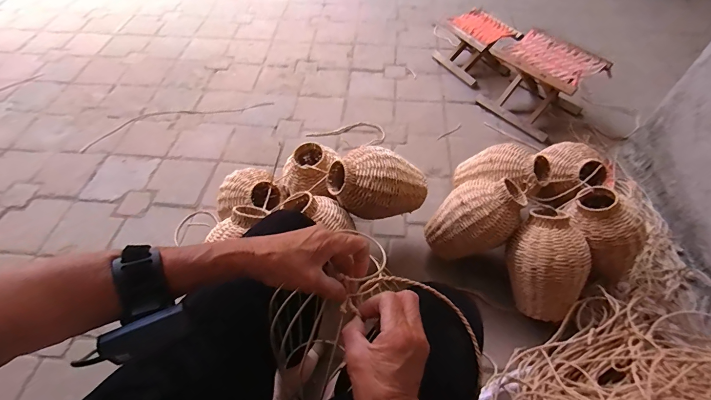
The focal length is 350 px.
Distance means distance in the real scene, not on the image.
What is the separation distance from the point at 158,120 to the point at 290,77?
1.881 feet

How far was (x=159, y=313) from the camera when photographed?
29.4 cm

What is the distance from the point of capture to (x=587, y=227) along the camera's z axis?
0.85m

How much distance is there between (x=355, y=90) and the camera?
1.53 m

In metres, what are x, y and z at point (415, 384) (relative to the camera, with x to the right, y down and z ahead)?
(0.054, 0.168, 0.318)

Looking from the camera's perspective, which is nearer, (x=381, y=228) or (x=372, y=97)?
(x=381, y=228)

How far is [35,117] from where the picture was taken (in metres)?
1.42

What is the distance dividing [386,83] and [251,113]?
1.978ft

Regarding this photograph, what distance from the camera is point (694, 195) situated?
1.02 meters

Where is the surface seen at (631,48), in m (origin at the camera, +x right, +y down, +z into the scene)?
(1.427, -0.783, 1.807)

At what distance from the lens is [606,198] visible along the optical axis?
89.8 centimetres

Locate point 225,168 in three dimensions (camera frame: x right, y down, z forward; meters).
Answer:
(-0.457, -0.111, 1.227)

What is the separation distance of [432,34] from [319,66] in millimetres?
648

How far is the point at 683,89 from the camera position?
41.48 inches

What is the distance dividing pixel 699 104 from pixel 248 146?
4.652ft

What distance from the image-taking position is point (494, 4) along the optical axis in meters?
2.05

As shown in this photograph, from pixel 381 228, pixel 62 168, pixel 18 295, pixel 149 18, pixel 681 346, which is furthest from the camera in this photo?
pixel 149 18

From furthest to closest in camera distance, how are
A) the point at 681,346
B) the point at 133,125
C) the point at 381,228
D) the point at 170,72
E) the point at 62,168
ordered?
the point at 170,72, the point at 133,125, the point at 62,168, the point at 381,228, the point at 681,346

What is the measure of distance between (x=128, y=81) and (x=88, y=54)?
342mm

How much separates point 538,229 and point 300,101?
103.6 cm

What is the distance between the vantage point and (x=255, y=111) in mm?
1421

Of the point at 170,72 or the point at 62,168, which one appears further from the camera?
the point at 170,72

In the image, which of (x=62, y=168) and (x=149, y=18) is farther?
(x=149, y=18)
